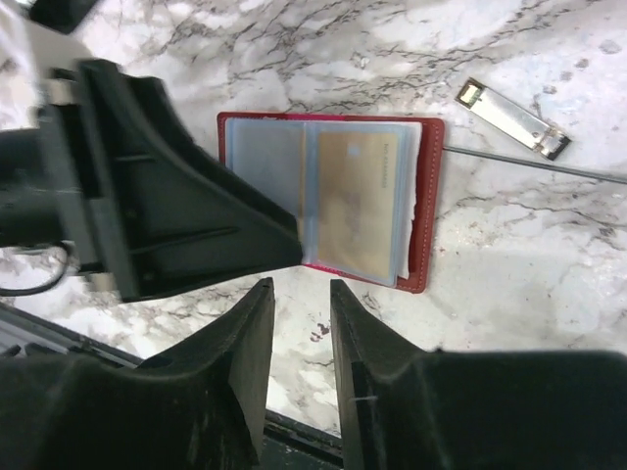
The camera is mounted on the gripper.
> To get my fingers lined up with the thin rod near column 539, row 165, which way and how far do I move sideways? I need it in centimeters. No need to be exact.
12 centimeters right
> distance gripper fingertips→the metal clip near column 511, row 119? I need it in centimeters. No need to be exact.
roughly 13 centimeters
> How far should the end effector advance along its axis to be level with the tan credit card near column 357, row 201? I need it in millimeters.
roughly 86 millimeters
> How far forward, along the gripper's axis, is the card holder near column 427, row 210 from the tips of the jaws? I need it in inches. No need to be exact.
roughly 3 inches
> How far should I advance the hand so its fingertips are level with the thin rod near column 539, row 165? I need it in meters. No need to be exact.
roughly 0.07 meters
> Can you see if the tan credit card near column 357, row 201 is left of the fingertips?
no
